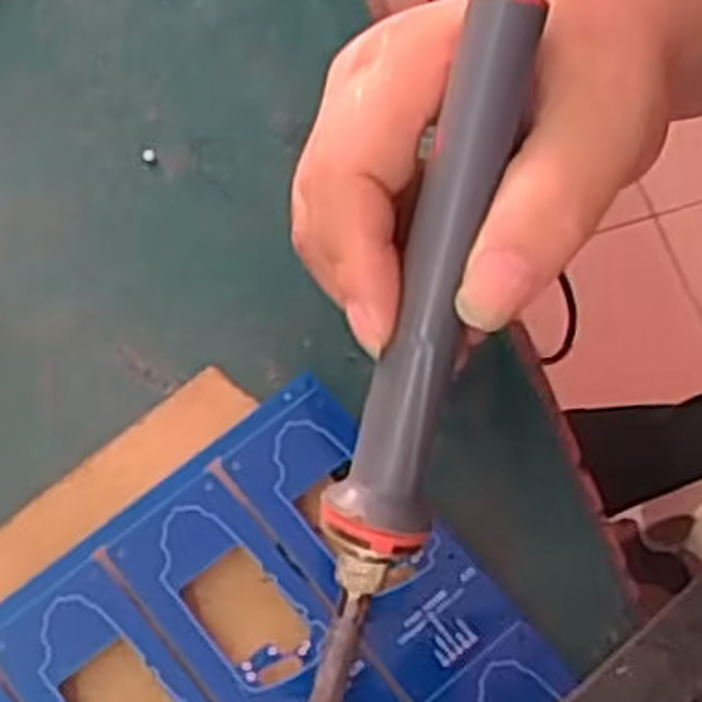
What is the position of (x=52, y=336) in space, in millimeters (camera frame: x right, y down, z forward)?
(-94, -5, 367)

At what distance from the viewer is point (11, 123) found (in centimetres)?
39.8

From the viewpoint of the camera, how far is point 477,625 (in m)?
0.326

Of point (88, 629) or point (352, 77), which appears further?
point (88, 629)

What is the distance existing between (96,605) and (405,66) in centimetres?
16.9

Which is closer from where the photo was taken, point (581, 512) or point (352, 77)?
point (352, 77)

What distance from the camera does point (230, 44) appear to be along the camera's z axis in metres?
0.412

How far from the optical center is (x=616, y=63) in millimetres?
279

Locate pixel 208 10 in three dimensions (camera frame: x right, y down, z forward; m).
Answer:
(-0.050, -0.119, 0.416)

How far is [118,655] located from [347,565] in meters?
0.077

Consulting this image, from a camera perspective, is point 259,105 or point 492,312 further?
point 259,105

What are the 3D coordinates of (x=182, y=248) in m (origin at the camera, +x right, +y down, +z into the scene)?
(-0.054, -0.033, 0.380)

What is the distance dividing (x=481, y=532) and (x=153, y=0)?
0.719 feet

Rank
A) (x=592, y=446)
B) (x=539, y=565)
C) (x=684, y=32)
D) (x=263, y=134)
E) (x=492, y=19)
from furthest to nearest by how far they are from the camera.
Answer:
(x=592, y=446) → (x=263, y=134) → (x=539, y=565) → (x=684, y=32) → (x=492, y=19)

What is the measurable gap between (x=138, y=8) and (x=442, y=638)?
0.243 m

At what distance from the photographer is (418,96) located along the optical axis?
27.7cm

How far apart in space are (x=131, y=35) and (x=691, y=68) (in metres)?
0.191

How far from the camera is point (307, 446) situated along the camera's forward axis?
13.60 inches

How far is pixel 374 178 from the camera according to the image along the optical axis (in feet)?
0.897

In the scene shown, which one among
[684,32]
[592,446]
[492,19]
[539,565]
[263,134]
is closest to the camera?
[492,19]

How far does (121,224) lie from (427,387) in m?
0.149

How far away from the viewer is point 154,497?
338mm

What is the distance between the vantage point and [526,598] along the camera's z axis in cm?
34.5
